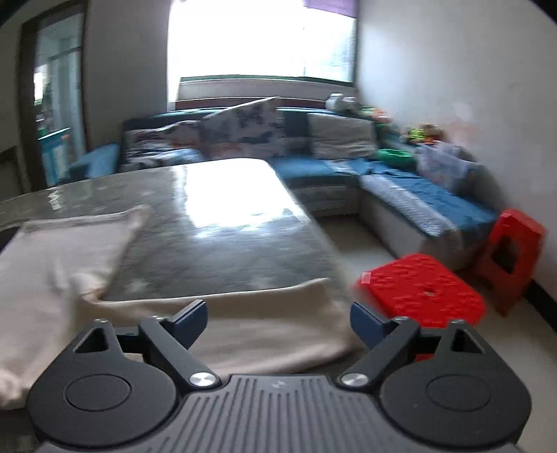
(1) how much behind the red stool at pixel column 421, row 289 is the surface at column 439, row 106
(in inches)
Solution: Around 41.1 in, I think.
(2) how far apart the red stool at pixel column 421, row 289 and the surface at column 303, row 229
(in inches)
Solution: Approximately 15.1 in.
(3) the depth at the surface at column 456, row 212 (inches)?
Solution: 46.5 in or so.
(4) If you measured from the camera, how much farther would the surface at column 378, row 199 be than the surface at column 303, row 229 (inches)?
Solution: Estimated 46.3 in.
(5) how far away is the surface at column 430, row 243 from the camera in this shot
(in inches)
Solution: It's roughly 44.5 in from the lens.
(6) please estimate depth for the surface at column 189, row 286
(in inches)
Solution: About 9.3 in from the camera.
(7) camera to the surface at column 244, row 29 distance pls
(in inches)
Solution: Estimated at 82.0 in.
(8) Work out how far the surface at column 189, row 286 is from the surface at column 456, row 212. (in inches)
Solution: That's roughly 56.6 in.
